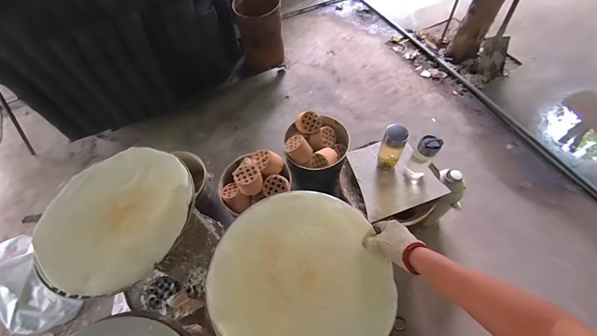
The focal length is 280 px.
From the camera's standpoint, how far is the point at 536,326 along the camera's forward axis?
0.348 metres

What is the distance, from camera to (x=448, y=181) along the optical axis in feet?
3.889

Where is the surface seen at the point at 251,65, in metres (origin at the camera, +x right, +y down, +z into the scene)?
(-0.341, -0.743, 2.049)

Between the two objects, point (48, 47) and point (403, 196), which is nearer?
point (403, 196)

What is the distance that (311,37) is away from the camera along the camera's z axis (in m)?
2.419

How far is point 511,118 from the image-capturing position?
1.846 m

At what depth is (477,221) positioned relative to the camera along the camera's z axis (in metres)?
1.587

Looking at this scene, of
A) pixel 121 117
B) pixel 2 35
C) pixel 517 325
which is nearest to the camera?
pixel 517 325

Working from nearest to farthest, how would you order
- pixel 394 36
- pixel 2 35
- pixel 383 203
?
pixel 383 203
pixel 2 35
pixel 394 36

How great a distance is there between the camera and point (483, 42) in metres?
2.130

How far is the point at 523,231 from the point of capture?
1531 mm

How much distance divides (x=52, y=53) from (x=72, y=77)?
5.49 inches

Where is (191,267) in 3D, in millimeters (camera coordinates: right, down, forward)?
(-353, 326, 929)

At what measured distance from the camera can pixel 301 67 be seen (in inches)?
90.70

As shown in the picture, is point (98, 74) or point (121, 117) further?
point (121, 117)

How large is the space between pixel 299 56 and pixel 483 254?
1.893 m

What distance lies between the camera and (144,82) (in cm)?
170.9

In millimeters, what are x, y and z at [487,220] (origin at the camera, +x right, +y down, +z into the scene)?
(1055, 295, 1577)

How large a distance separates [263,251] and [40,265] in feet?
1.681

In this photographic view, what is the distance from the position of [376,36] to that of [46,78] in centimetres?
234.1

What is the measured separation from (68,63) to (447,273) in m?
1.883

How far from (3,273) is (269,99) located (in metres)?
1.752

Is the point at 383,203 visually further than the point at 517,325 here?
Yes
